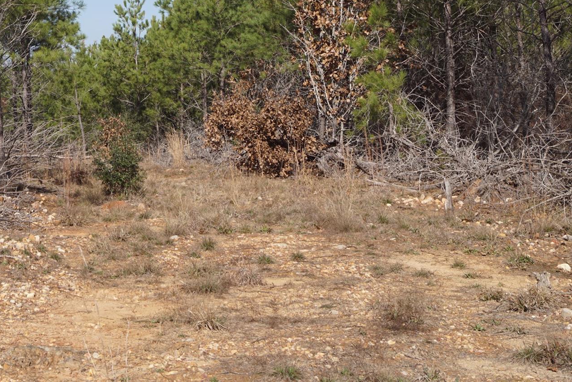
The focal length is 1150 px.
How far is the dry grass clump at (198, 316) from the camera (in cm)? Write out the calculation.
Edges: (164, 317), (226, 320)
Real size ≈ 40.7 cm
Size in pixels = √((226 - 164)² + (320 - 317)²) = 62 px
Distance from the camera = focal length × real size / size in pixels = 1150 × 40.7 / 62 = 754.9 cm
